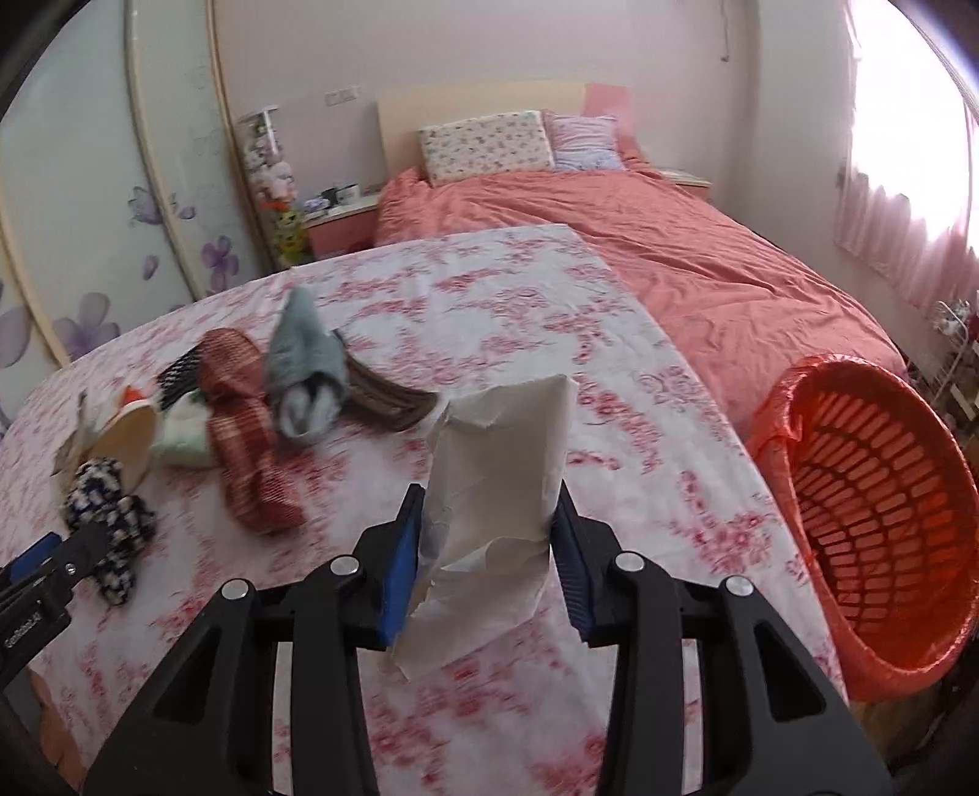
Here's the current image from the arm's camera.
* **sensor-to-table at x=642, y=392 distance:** 20cm
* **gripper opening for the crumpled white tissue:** 4cm
